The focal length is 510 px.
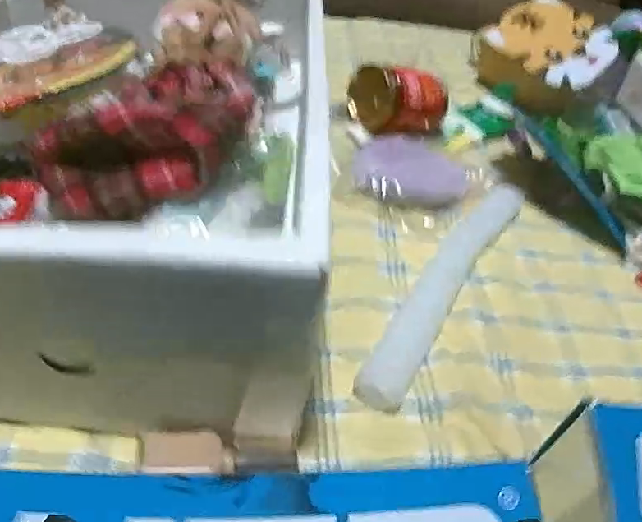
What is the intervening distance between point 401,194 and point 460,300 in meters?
0.077

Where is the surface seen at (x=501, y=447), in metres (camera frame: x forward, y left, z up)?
(0.197, -0.079, -0.077)

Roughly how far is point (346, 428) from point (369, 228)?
12.9 centimetres

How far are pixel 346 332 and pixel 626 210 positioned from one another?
25.9 centimetres

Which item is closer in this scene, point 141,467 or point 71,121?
point 141,467

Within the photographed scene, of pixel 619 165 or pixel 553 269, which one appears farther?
pixel 619 165

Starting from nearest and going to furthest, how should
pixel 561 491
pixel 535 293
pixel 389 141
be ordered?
pixel 561 491 < pixel 535 293 < pixel 389 141

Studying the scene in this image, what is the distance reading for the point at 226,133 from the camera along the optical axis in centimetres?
21.0

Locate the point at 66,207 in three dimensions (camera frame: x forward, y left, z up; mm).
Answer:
(197, 107, 27)

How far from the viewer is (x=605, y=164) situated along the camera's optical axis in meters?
0.346

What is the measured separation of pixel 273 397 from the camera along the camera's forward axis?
0.162m

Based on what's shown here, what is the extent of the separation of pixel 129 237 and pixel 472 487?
117 mm

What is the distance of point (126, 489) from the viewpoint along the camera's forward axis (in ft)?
0.395

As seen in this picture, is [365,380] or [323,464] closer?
[323,464]

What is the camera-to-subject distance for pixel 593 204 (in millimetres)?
304

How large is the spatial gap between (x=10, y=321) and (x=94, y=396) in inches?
1.79

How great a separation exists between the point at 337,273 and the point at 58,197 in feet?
0.466

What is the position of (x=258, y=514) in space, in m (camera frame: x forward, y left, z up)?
(0.119, 0.016, -0.065)

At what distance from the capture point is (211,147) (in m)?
0.200

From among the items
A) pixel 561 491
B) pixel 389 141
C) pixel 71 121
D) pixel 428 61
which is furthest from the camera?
pixel 428 61

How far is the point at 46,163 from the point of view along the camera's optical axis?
0.642 ft

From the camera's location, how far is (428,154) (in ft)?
1.116

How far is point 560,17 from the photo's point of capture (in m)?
0.454
